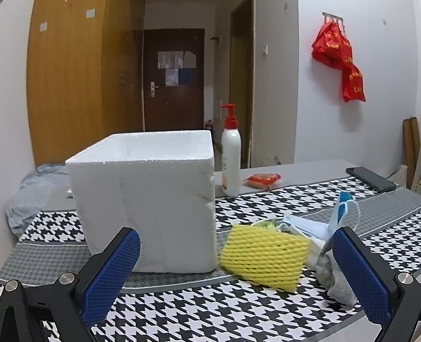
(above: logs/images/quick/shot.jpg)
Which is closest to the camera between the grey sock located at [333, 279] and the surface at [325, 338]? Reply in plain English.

That's the surface at [325, 338].

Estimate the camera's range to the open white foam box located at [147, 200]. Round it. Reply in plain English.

25 centimetres or so.

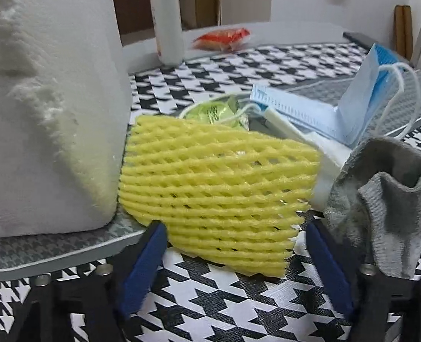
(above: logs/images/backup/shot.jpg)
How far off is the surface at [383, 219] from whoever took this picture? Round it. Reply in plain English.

Maybe 9 centimetres.

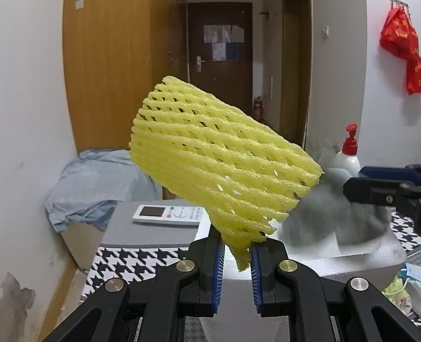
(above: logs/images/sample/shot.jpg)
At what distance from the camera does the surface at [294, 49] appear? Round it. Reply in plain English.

About 235 centimetres from the camera.

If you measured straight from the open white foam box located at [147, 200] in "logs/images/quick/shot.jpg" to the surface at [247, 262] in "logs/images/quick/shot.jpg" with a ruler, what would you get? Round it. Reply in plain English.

Looks like 15 centimetres.

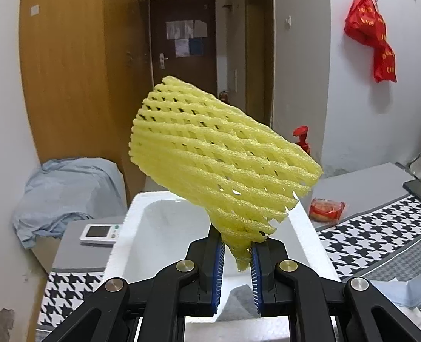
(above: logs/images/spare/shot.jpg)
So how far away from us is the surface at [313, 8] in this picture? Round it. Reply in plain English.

Depth: 112 centimetres.

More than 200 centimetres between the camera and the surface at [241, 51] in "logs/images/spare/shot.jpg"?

yes

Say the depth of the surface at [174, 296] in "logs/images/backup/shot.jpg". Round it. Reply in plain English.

That's 11 centimetres.

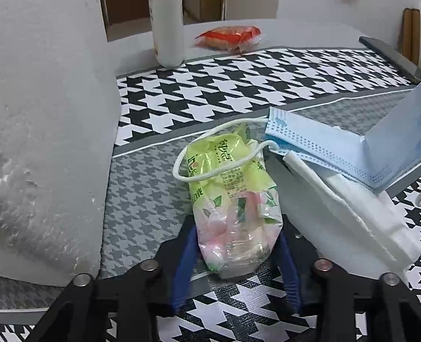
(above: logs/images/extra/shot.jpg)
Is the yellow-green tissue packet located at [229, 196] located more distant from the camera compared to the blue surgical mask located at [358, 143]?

no

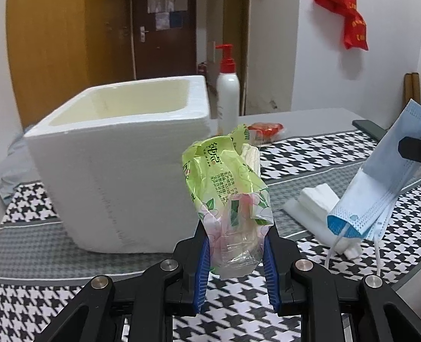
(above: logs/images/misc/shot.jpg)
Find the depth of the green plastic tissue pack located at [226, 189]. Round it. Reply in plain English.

It's about 11 centimetres away.

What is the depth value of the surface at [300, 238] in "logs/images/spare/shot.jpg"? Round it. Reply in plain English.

Around 18 centimetres.

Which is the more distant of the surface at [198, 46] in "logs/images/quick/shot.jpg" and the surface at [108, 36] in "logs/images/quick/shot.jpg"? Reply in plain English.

That's the surface at [198, 46] in "logs/images/quick/shot.jpg".

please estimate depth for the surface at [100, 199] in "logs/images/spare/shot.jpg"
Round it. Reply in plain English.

107 centimetres from the camera.

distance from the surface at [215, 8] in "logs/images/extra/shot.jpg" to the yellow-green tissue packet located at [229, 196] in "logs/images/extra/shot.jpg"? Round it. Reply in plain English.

The distance is about 282 centimetres.

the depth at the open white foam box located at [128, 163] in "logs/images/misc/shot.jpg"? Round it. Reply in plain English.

18 centimetres.

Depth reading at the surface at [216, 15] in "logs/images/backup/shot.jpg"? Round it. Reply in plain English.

226 centimetres from the camera.

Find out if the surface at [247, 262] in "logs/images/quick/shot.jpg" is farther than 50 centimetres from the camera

no

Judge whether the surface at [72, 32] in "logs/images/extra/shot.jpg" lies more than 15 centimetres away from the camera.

no

